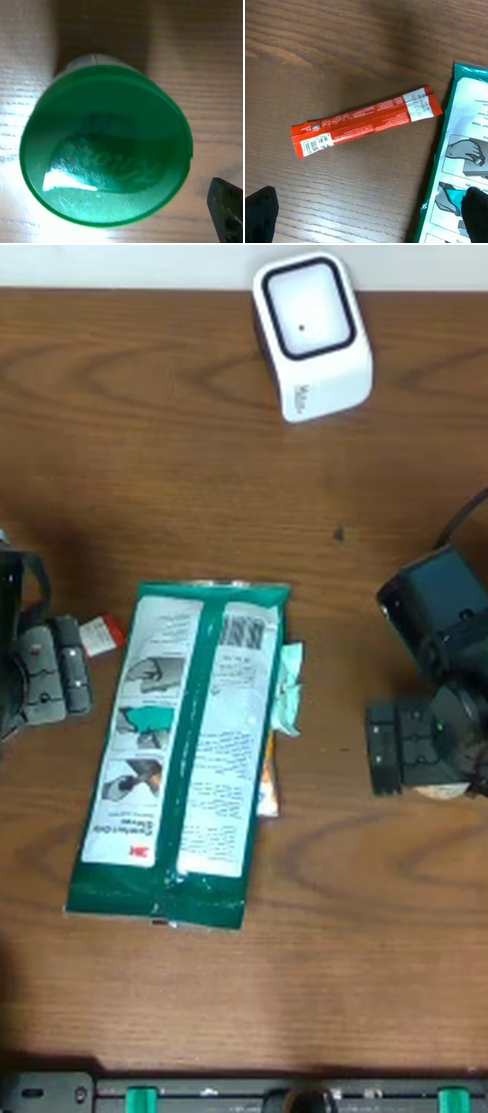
<question>How far do the arm's fingertips sit from the green-lidded round container @ (x=105, y=162)?</question>
<answer>0.9 inches</answer>
